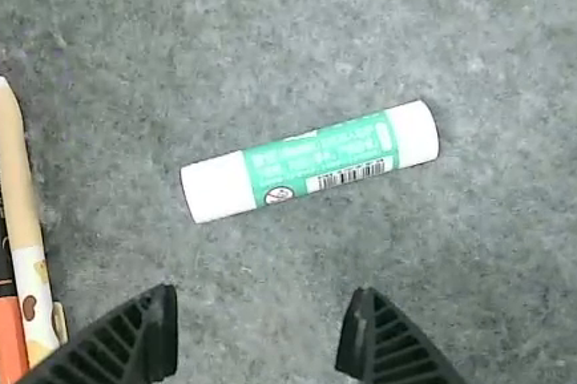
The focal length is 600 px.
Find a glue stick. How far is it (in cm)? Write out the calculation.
Location: (395, 138)
Endpoints: (187, 197), (435, 127)
Size in pixels = sqrt((435 - 187)^2 + (197 - 127)^2) = 258 px
Actual size ≈ 8.3 cm
Depth = focal length * actual size / size in pixels = 600 * 8.3 / 258 = 19.3 cm
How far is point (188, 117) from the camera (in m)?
0.220
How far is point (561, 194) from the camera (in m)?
0.198
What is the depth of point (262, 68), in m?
0.222
